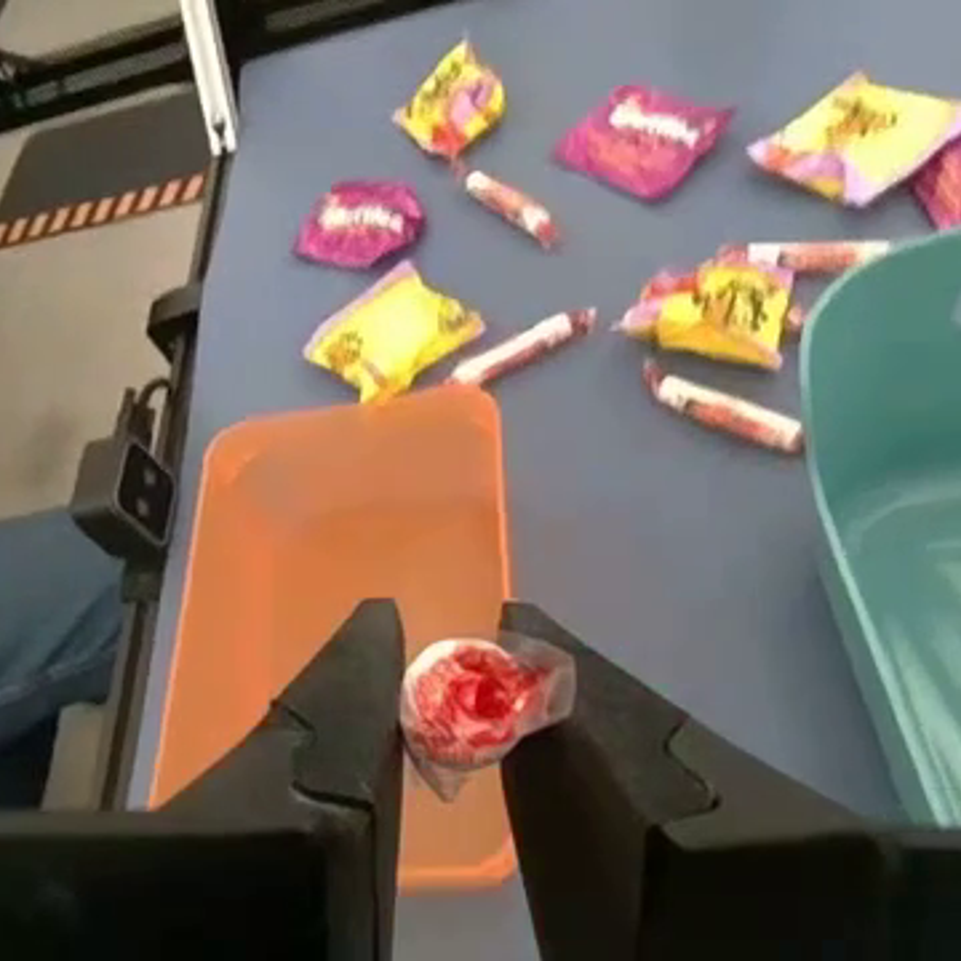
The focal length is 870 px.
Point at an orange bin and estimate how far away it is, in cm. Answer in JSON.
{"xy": [353, 492], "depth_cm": 40.0}
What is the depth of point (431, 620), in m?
0.369
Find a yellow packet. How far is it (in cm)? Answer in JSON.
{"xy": [401, 329], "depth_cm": 44.1}
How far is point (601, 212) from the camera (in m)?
0.471
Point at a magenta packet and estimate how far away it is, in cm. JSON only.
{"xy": [644, 137], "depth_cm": 48.7}
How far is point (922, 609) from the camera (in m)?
0.313
